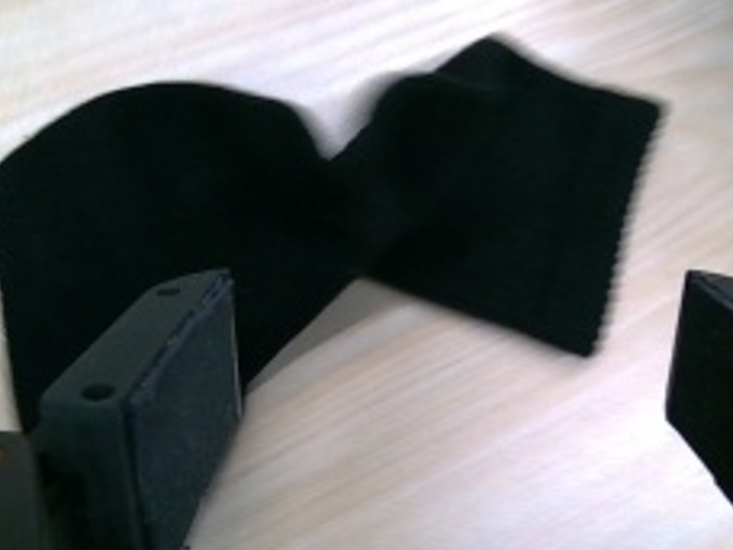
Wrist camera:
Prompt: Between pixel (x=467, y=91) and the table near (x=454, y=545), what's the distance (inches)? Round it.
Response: 5 in.

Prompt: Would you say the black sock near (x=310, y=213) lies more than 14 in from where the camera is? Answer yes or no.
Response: No.

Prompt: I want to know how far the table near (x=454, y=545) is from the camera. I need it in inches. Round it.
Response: 7 in.

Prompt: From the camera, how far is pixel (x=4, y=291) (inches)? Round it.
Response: 7 in.

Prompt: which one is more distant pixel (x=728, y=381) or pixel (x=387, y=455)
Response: Pixel (x=387, y=455).

